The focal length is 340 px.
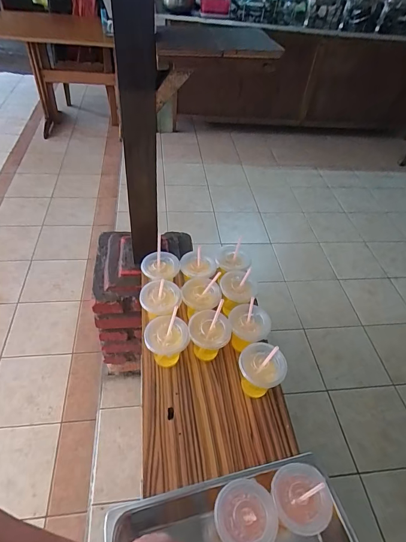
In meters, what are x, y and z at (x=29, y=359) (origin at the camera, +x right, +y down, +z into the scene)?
(-0.736, 0.374, 1.439)

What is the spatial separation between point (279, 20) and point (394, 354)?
2.272 m

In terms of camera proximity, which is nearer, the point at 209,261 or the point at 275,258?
the point at 209,261

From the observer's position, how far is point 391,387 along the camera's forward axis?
1.382 meters

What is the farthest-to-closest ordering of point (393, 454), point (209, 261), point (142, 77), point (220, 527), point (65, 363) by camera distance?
1. point (65, 363)
2. point (393, 454)
3. point (209, 261)
4. point (142, 77)
5. point (220, 527)

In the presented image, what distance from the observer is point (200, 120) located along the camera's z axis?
261.8 centimetres

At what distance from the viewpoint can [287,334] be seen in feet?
4.979

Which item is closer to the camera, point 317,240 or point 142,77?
point 142,77

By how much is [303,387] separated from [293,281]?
1.888 feet

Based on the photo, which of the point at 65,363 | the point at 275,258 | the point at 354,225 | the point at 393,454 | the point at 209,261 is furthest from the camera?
the point at 354,225

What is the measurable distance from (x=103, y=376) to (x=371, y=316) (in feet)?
4.086

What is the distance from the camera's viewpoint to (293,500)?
0.513 m

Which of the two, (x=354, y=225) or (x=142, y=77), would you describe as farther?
(x=354, y=225)

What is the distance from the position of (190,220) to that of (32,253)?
0.909 m

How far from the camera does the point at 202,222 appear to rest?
6.763ft

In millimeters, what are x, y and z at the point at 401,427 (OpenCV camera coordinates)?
(746, 586, 1277)

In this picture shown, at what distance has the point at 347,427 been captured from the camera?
4.176 feet

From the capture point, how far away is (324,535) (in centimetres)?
60.9

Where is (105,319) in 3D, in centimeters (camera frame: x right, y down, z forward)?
(-30.8, 15.5, 107.8)

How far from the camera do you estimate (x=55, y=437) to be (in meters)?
1.258

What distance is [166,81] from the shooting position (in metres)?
0.684

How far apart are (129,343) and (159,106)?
30.42 inches

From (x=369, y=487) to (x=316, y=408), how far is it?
0.286m
